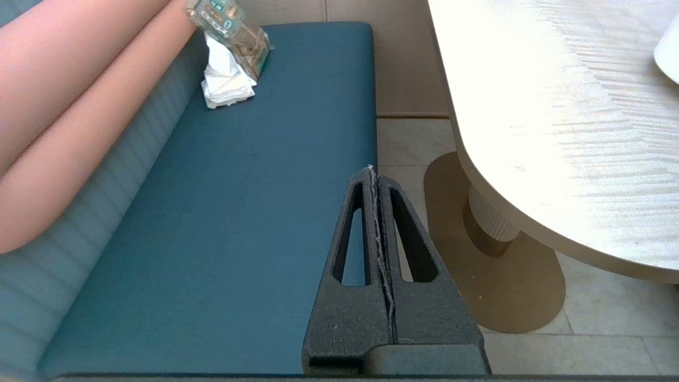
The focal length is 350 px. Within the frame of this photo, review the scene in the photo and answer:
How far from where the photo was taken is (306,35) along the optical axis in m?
1.257

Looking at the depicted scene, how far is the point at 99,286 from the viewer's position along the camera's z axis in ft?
2.058

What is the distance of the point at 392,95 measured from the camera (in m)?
1.635

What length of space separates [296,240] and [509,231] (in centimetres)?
66.9

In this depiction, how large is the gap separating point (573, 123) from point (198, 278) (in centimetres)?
62.0

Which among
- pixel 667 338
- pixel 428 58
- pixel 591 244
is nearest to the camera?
pixel 591 244

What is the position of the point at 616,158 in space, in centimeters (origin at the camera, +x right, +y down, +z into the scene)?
(28.9, -3.7, 35.5)

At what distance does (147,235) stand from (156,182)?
0.156 m

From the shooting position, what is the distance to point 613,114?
1.315 feet

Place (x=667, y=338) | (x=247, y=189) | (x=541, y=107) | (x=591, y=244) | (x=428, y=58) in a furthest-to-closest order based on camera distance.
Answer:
(x=428, y=58) → (x=667, y=338) → (x=247, y=189) → (x=541, y=107) → (x=591, y=244)

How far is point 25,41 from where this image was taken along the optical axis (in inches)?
20.50

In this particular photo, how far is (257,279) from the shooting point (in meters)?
0.617

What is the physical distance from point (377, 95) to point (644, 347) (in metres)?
1.320

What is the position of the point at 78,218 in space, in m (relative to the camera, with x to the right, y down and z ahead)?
(-0.494, 0.046, 0.648)

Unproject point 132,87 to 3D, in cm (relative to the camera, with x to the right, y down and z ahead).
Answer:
(-42.5, -21.9, 70.3)

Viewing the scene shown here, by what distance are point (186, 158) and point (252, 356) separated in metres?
0.522

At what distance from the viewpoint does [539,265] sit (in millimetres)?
1102

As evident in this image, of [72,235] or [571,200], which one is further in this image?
[72,235]

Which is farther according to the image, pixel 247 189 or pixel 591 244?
pixel 247 189

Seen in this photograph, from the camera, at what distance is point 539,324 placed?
38.81 inches

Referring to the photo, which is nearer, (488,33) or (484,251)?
(488,33)

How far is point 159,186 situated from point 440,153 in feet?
3.699

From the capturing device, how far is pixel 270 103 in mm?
984
